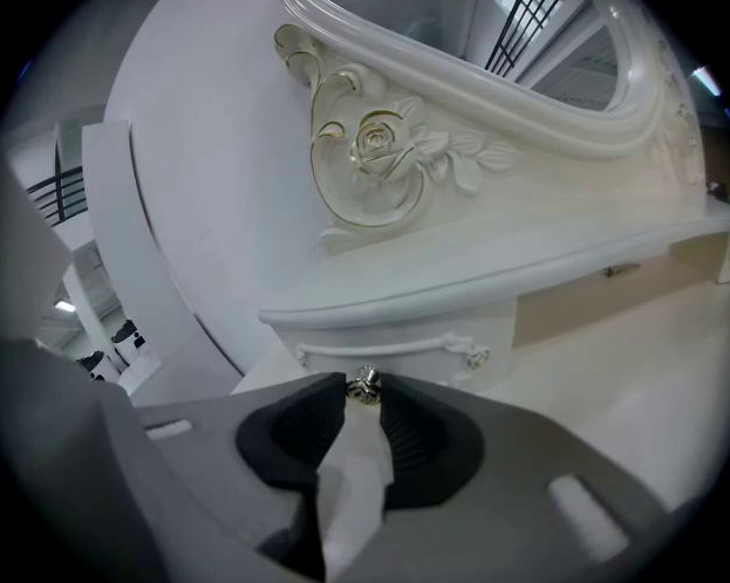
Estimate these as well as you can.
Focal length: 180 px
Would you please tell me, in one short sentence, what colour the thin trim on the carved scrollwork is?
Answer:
The trim on the carved scrollwork is gold.
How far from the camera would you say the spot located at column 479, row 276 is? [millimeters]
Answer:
The spot located at column 479, row 276 sits about 67 mm away.
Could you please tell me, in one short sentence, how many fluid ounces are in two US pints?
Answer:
There are 32 US fluid ounces in two US pints.
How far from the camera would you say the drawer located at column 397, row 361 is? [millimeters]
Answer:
Around 107 mm.
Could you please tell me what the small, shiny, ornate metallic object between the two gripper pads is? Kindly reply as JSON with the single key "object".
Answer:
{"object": "drawer knob"}
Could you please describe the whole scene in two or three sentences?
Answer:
A gripper reaches towards a white, ornately carved dressing table with a framed mirror above it. The gripper's pads are at a small knob on the front of the table. In the background there are white walls, dark railings and bright ceiling lights.
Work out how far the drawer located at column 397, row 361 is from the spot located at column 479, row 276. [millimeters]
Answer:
roughly 70 mm
